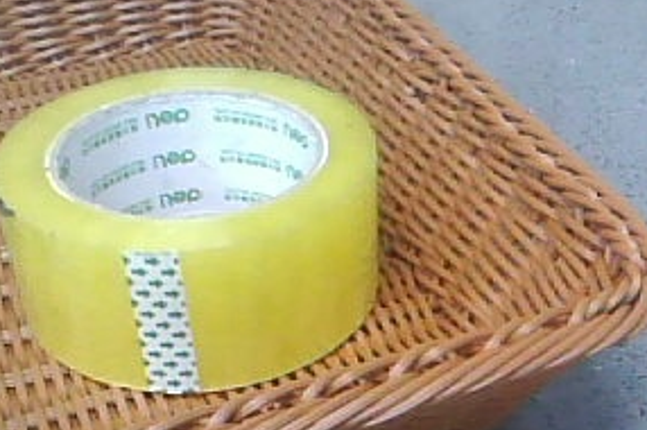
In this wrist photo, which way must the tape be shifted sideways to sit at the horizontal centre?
Right.
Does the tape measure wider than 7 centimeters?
Yes.
